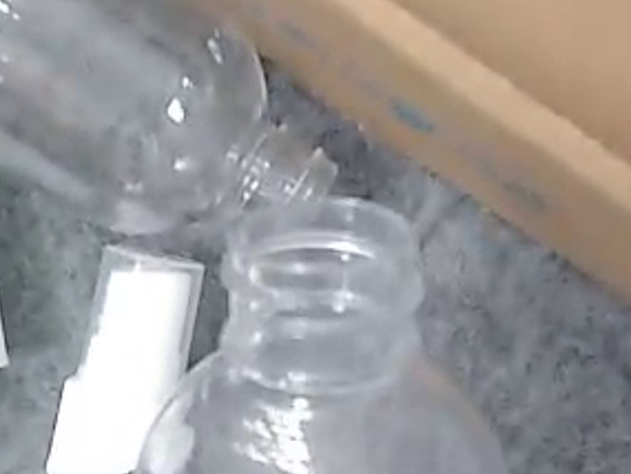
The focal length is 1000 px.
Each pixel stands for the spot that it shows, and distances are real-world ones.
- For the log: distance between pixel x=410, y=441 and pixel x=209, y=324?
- 8.2cm
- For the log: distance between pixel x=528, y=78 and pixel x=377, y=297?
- 9.8cm
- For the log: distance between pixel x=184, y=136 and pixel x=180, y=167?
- 0.5cm
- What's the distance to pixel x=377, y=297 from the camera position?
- 11.3cm
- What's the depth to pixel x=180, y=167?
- 16.4cm
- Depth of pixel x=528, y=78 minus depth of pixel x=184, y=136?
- 3.2cm
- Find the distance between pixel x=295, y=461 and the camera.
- 11.1cm
